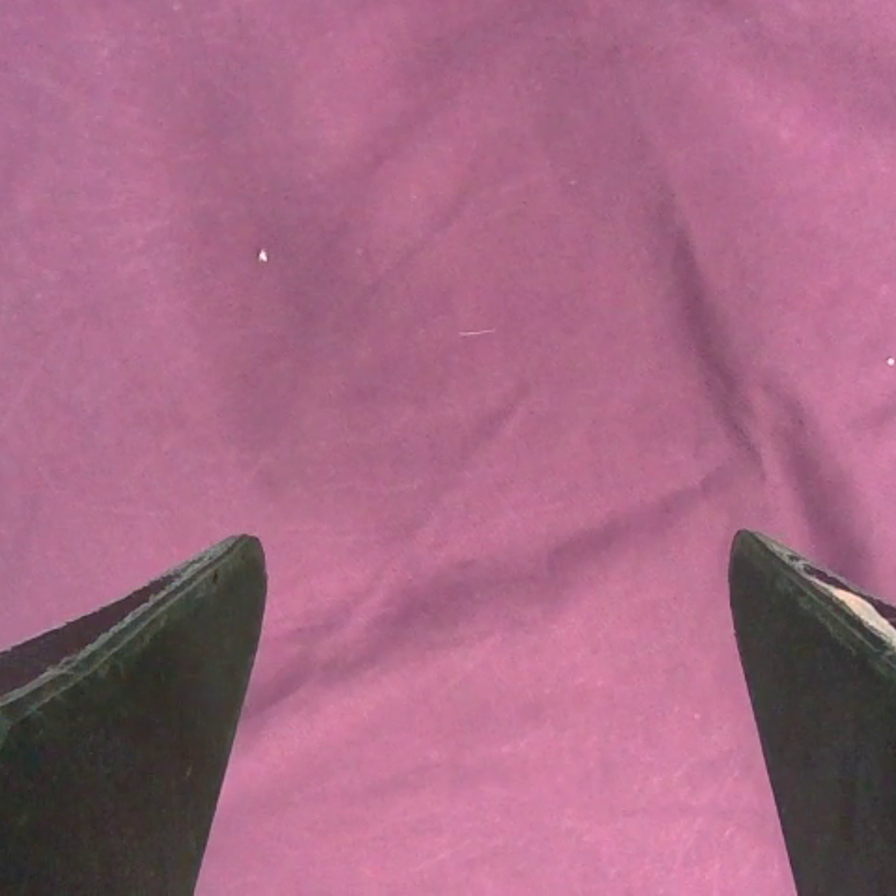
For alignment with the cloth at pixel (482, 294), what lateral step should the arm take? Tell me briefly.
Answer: For the cloth at pixel (482, 294): 0.3 cm to the left.
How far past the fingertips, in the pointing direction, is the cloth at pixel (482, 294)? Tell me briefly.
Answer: 10.3 cm more.
